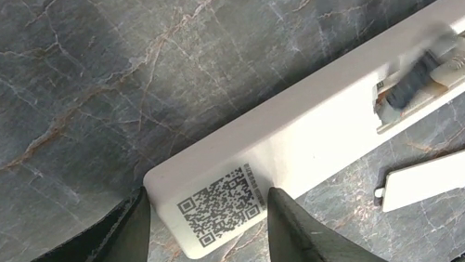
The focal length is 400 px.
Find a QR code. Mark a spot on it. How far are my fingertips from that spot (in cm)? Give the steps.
Where the fingertips would meet: at (208, 197), depth ≈ 14.9 cm
QR code: at (225, 205), depth ≈ 14.3 cm
Ahead = object depth − fingertip depth = 14.3 − 14.9 = -0.6 cm
Right of the fingertips ≈ 0.6 cm
Down from the fingertips ≈ 0.2 cm
Total distance = √(ahead² + right² + down²) = √((-0.6)² + 0.6² + 0.2²) = 0.9 cm
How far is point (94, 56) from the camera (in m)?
0.124
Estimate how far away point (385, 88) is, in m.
0.152
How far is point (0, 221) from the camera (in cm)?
13.5
